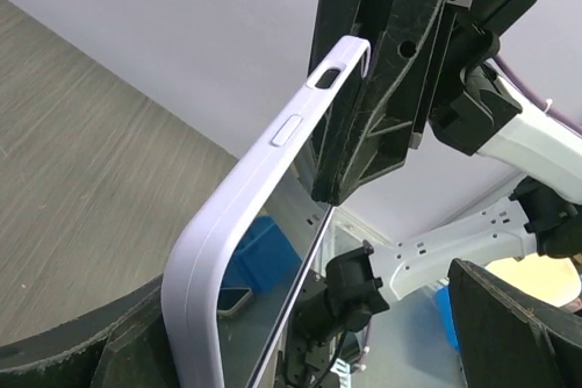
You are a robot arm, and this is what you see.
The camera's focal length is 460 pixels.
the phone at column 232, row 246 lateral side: Left.
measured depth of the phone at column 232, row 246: 91 millimetres.
